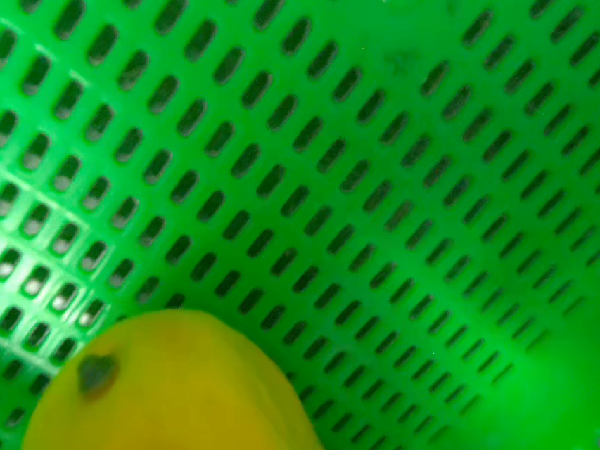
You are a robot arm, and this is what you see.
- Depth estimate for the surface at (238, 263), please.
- About 10.6 centimetres.
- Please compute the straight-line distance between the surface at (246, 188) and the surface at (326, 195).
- About 1.7 centimetres.
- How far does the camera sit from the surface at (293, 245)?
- The surface at (293, 245) sits about 10.6 centimetres away.
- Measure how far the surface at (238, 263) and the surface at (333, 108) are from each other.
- 3.8 centimetres or so.
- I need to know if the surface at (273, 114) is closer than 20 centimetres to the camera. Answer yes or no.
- yes
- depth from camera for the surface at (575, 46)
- I'd say 9.8 centimetres.
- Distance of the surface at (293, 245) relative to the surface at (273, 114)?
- Roughly 2.7 centimetres in a straight line.
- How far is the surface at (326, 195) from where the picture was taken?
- Roughly 10.2 centimetres from the viewpoint.
